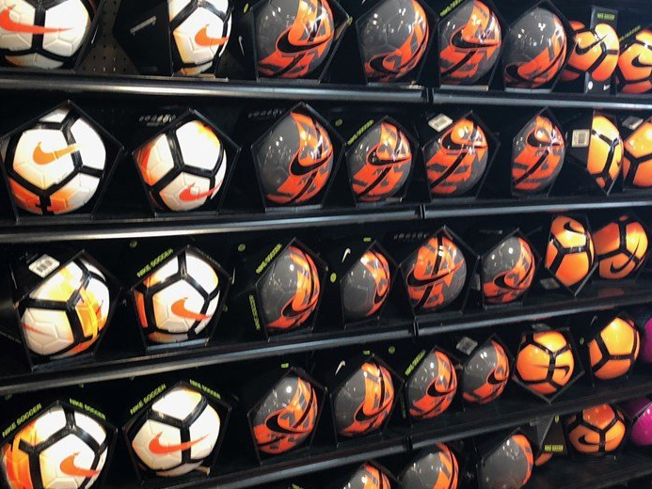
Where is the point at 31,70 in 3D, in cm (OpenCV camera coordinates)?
(-72, -43, 162)

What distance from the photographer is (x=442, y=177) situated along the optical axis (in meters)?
2.41

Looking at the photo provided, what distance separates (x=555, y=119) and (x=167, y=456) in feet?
6.03

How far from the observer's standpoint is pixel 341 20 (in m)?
2.10

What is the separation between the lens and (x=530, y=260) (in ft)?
8.67

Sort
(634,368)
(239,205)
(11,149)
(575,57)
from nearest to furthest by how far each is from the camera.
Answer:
(11,149) < (239,205) < (575,57) < (634,368)

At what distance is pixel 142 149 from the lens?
6.05 ft

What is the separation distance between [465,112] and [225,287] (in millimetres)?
1070

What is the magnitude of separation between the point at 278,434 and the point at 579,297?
1.39 metres

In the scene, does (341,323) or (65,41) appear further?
(341,323)

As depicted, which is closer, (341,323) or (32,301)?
(32,301)

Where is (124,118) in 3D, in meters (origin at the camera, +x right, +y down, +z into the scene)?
(-0.65, -0.40, 2.14)

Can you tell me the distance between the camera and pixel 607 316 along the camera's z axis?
297 cm

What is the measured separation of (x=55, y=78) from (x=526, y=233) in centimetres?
189

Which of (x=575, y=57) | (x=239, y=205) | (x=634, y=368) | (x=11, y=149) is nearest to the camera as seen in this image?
(x=11, y=149)

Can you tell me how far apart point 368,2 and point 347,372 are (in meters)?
1.19

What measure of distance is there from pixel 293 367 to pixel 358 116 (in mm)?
880

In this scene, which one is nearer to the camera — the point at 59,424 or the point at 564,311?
the point at 59,424

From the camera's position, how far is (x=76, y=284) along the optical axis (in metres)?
1.72

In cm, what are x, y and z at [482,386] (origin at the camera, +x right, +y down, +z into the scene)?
(57, 53, 264)

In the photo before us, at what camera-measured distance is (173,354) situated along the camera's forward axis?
1932 millimetres

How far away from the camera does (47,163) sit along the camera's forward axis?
164 centimetres

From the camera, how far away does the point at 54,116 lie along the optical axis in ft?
5.44
